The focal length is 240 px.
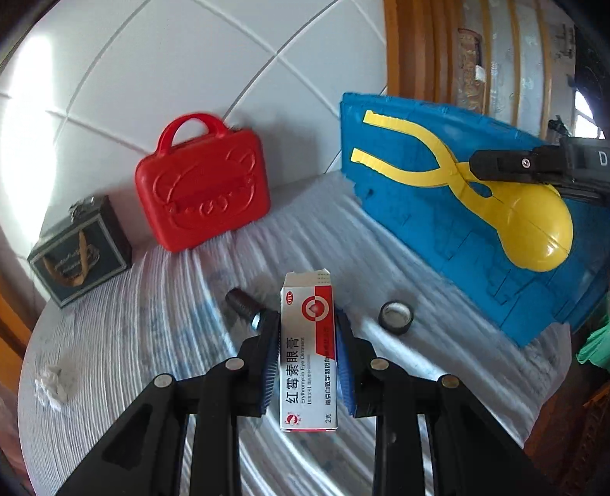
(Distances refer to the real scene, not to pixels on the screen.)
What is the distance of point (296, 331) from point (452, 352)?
31.4cm

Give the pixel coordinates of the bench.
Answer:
[150, 345]

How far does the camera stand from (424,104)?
283mm

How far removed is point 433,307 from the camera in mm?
360

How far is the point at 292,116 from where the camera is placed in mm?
660

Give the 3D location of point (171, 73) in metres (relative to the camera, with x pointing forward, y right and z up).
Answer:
(0.400, -0.326, 0.436)

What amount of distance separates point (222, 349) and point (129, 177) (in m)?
0.495

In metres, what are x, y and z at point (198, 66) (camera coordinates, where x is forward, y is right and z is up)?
(0.427, -0.268, 0.466)

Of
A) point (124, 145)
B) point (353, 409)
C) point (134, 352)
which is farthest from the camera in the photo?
point (124, 145)

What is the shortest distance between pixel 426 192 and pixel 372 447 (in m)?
0.371

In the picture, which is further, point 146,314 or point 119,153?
point 119,153

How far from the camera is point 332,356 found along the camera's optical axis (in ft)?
0.330

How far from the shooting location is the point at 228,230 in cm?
55.2

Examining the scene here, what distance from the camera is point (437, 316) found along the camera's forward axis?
343 millimetres

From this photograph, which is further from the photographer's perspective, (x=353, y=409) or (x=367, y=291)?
(x=367, y=291)

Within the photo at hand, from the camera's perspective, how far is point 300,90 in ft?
2.046

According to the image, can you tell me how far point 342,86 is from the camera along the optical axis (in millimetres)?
688

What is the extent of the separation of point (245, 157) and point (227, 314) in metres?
0.323

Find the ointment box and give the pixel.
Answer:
(308, 345)
